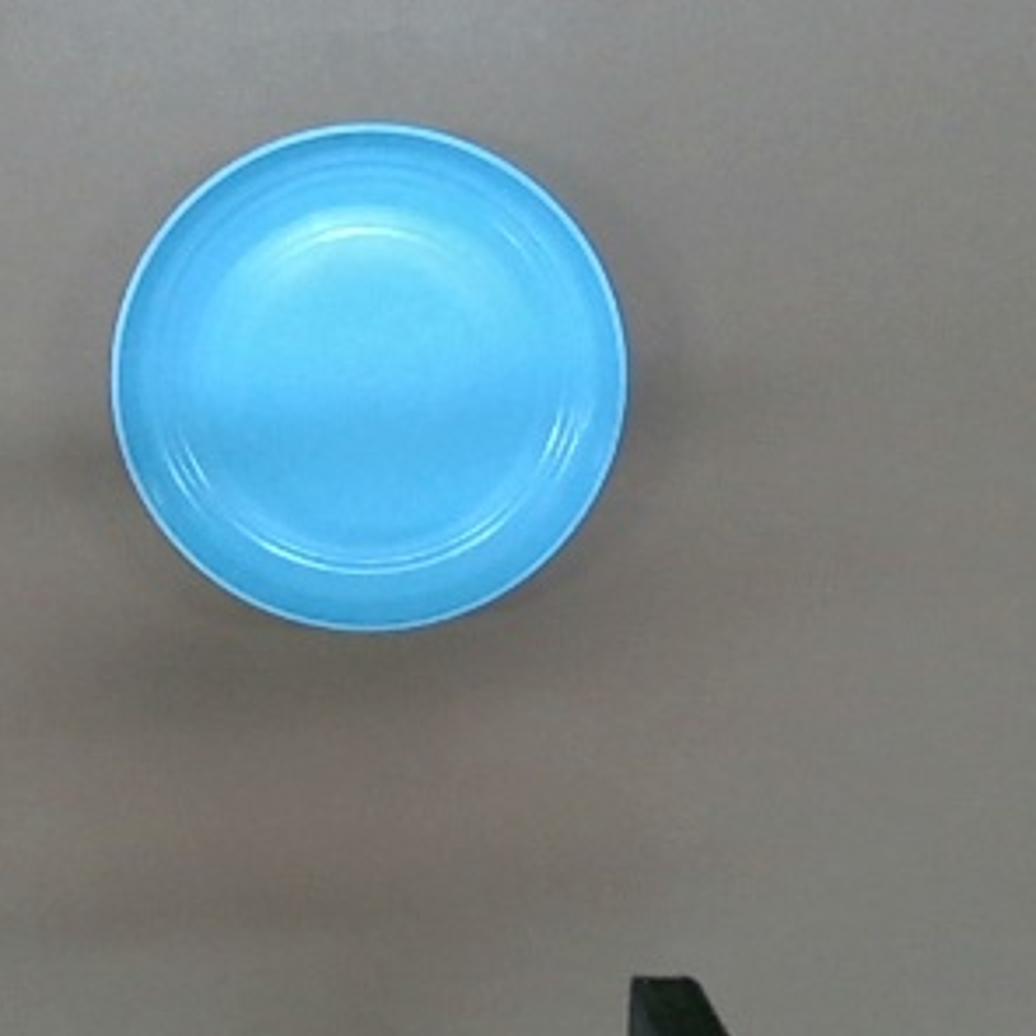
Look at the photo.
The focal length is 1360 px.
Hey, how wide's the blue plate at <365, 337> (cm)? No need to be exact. Around 20 cm.
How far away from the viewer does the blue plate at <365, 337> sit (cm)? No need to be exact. Around 53 cm.
